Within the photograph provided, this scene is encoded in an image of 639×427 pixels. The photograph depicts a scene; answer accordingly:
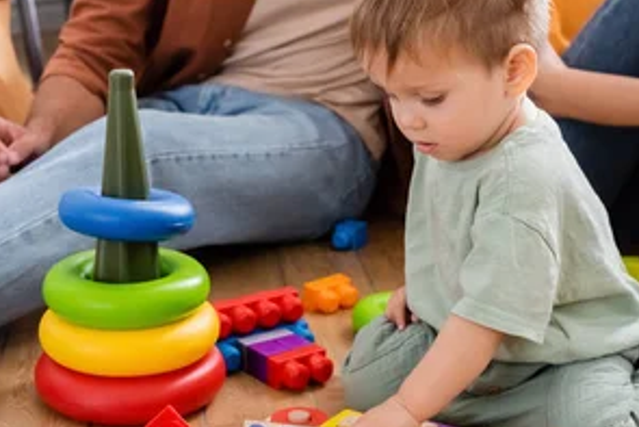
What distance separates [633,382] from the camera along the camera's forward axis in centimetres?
121

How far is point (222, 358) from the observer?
139 cm

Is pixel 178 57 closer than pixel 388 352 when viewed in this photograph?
No

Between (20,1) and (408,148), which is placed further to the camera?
(20,1)

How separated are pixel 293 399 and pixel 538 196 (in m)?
0.41

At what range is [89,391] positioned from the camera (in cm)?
129

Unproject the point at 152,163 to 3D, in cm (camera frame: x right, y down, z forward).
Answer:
(-21, -6, 157)

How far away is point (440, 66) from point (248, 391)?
19.4 inches

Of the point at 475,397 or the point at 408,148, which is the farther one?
the point at 408,148

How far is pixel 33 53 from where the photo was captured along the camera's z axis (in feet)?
10.4

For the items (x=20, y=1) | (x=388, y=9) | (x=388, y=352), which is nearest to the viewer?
(x=388, y=9)

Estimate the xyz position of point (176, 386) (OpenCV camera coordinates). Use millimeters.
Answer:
(-147, 178, 1310)

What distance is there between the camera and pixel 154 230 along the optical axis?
1290mm

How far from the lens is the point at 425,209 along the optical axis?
122 cm

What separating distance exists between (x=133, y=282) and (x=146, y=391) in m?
0.11

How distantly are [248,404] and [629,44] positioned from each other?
2.23ft

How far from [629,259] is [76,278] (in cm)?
75

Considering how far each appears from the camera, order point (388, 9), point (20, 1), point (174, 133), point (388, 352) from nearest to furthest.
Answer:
point (388, 9) < point (388, 352) < point (174, 133) < point (20, 1)

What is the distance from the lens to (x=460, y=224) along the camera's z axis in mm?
1164

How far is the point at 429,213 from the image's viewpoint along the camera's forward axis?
1.22 m

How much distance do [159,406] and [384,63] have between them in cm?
44

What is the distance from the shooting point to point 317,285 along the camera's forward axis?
5.44ft

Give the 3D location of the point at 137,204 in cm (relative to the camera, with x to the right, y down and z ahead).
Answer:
(-19, -1, 129)
